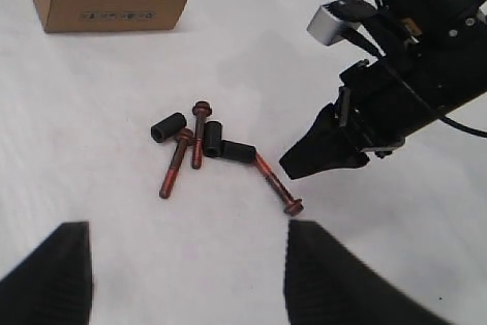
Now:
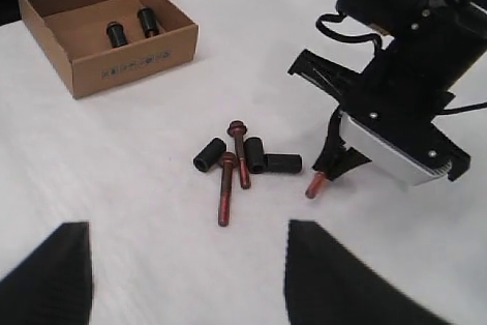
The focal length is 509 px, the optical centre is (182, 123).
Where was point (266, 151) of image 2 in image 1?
[224, 137]
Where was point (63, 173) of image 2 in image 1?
[15, 103]
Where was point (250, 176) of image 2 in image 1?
[203, 158]
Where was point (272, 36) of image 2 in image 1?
[254, 29]
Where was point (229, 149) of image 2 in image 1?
[188, 126]
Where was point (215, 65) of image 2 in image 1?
[194, 41]
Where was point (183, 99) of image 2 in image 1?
[154, 65]
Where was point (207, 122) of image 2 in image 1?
[172, 94]
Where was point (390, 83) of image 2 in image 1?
moved
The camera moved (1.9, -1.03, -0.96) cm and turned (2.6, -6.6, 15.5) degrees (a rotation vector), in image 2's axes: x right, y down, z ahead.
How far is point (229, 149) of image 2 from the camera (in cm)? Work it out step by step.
Same point in image 1: (188, 126)
Lens distortion: small
With the camera's turn undone = (188, 126) rotated by (-2.6, 6.6, -15.5) degrees = (250, 139)
Disparity in x = 250 - 229 = 21 px
Pixels from centre = 250 - 182 = 68 px
Depth = (focal length * move right - pixels from centre * move ahead) / disparity = (509 * 1.9 - 68 * (-0.96)) / 21 = (967.1 - (-65.28)) / 21 = 1032.38 / 21 = 49.2 cm
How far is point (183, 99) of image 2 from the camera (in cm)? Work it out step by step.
Same point in image 1: (154, 65)
Lens distortion: small
With the camera's turn undone = (154, 65) rotated by (-2.6, 6.6, -15.5) degrees = (201, 90)
Disparity in x = 201 - 183 = 18 px
Pixels from centre = 201 - 182 = 19 px
Depth = (focal length * move right - pixels from centre * move ahead) / disparity = (509 * 1.9 - 19 * (-0.96)) / 18 = (967.1 - (-18.24)) / 18 = 985.34 / 18 = 54.7 cm
